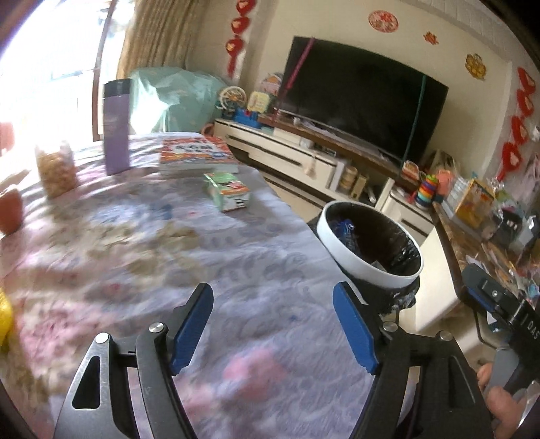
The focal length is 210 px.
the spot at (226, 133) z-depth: 60 inches
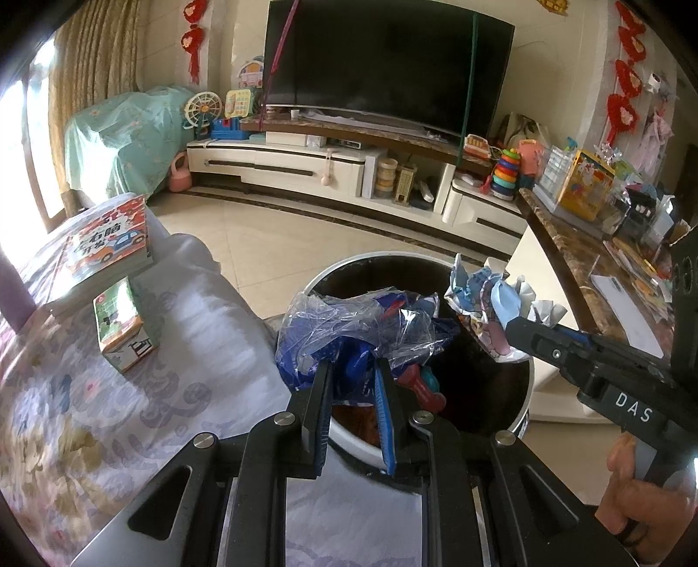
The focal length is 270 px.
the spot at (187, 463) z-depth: 2 inches
